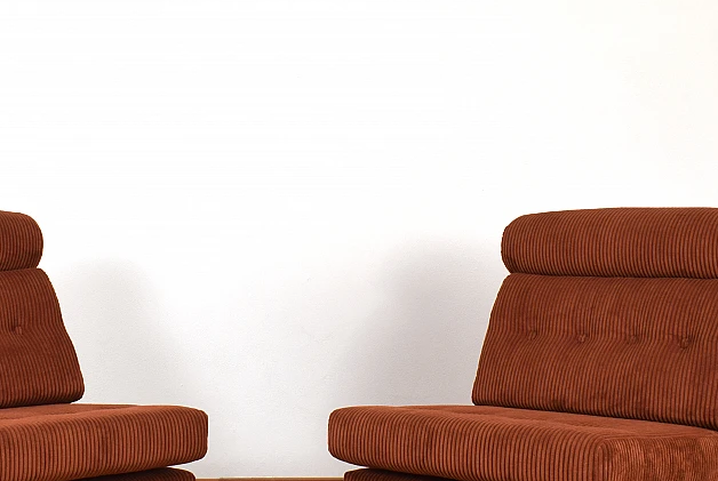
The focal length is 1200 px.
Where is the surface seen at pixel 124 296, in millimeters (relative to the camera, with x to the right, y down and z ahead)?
(-904, 216, 4571)

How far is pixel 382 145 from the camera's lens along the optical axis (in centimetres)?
466

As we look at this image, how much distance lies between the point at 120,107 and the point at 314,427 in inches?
56.8

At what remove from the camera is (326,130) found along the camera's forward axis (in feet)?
15.2

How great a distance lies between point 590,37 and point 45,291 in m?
2.35

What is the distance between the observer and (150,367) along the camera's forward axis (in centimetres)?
459

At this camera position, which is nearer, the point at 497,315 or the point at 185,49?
the point at 497,315

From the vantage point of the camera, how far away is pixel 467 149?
4.69 meters

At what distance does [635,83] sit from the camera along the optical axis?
4756 millimetres

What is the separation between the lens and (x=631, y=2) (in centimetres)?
476

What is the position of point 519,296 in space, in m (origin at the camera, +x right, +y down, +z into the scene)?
(0.49, 0.17, 3.75)

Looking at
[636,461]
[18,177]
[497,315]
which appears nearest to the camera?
[636,461]

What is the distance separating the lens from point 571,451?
9.37 feet

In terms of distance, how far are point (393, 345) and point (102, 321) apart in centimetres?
112

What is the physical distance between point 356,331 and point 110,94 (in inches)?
52.0

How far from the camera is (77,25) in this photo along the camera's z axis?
180 inches

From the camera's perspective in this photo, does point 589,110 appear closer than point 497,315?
No

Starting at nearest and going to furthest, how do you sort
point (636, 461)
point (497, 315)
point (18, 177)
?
point (636, 461) → point (497, 315) → point (18, 177)

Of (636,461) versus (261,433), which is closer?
(636,461)

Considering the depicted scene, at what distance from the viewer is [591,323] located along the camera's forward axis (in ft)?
11.7

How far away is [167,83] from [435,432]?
81.6 inches

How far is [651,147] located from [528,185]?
19.5 inches

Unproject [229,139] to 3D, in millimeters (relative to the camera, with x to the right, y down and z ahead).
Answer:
(-502, -389, 4614)
